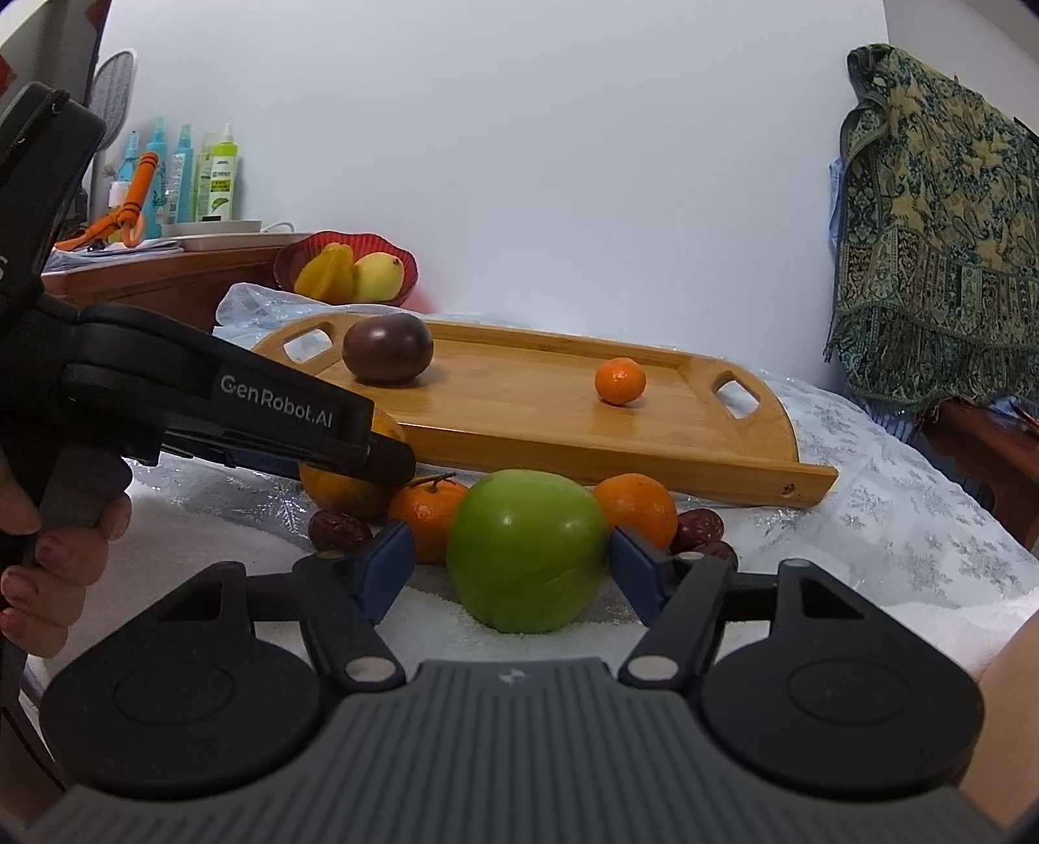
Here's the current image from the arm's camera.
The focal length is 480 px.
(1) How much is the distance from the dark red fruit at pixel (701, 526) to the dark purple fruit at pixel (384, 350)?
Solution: 230 mm
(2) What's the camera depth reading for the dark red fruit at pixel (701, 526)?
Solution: 198 mm
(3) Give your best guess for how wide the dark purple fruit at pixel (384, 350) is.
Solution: 66 mm
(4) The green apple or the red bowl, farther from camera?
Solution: the red bowl
